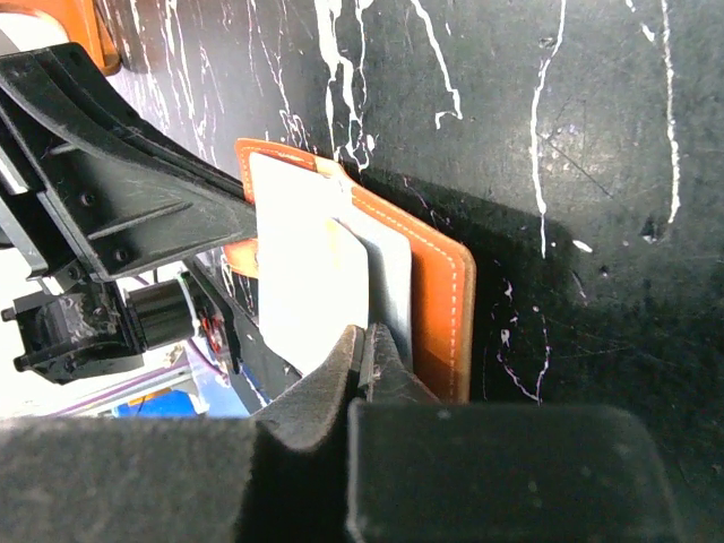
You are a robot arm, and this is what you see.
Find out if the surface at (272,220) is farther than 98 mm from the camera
yes
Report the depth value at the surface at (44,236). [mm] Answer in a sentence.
In camera coordinates, the surface at (44,236) has a depth of 227 mm.
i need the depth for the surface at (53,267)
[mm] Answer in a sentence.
From the viewpoint of this photo, the surface at (53,267) is 228 mm away.
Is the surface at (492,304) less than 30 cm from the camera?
yes
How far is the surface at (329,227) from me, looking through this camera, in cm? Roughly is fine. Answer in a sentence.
The distance from the camera to the surface at (329,227) is 17 cm.
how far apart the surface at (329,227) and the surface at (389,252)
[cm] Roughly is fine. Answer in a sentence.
distance from the surface at (329,227) to the surface at (389,252) is roughly 4 cm
